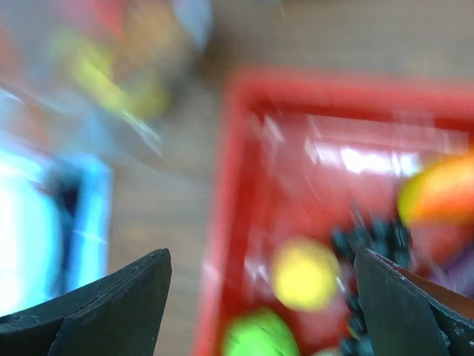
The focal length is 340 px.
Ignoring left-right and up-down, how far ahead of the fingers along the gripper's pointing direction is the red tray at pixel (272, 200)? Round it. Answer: Around 15 centimetres to go.
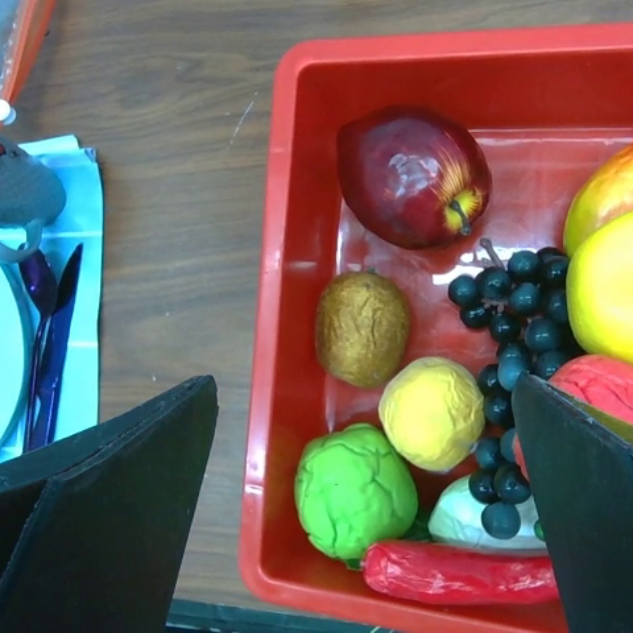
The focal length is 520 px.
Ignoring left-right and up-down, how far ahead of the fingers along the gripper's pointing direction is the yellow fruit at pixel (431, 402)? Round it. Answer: Around 6 centimetres to go.
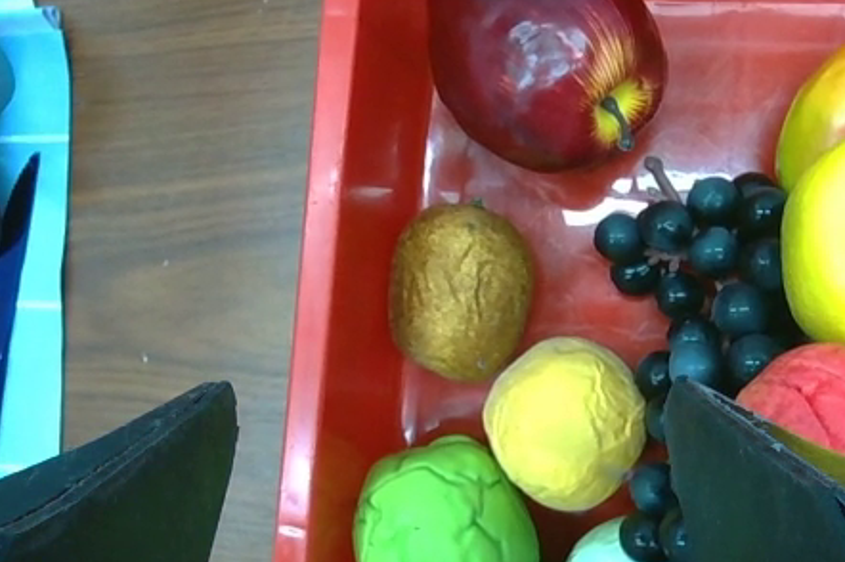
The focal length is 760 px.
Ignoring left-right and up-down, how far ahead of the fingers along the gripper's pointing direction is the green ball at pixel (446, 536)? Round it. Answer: Around 2 centimetres to go.
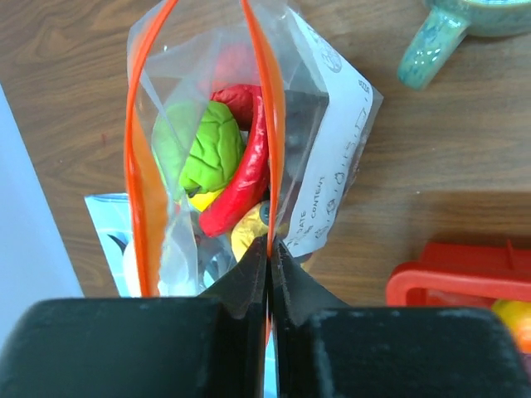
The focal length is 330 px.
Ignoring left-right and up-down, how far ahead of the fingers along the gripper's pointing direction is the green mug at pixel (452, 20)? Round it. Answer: Around 9 centimetres to go.
